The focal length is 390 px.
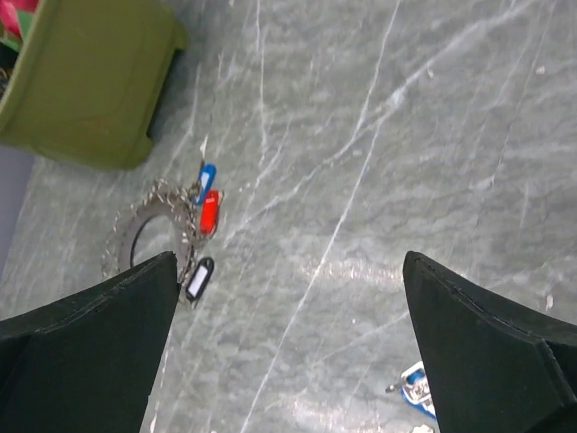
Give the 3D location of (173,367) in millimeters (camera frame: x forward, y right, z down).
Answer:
(402, -116, 153)

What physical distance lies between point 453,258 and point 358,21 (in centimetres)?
23.7

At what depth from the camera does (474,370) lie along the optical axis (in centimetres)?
8.7

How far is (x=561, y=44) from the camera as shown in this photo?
0.250m

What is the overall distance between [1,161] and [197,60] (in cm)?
50.6

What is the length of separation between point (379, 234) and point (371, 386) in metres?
0.109

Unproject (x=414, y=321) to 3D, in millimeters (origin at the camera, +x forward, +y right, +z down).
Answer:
(136, 44, 37)

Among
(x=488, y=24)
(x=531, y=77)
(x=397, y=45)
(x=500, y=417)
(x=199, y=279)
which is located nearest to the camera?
(x=500, y=417)

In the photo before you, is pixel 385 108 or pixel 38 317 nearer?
pixel 38 317

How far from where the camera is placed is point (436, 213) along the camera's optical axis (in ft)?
0.905

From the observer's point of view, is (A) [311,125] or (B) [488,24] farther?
(A) [311,125]

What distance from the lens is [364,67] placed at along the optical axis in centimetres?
34.4

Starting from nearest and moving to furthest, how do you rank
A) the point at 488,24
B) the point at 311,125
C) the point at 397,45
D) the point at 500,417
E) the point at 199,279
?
the point at 500,417
the point at 488,24
the point at 397,45
the point at 311,125
the point at 199,279

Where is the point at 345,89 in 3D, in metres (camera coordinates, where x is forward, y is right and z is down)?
(0.351, 0.051, -0.115)

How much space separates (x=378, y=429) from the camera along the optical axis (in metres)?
0.266

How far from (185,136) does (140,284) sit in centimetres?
39.2

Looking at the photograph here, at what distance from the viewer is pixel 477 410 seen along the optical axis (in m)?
0.086

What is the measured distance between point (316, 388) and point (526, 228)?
0.618ft

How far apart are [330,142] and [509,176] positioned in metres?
0.150

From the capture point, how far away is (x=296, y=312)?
328 millimetres

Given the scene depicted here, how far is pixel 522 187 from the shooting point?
246 mm

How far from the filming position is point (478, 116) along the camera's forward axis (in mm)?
273

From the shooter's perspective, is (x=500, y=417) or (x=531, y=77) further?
(x=531, y=77)
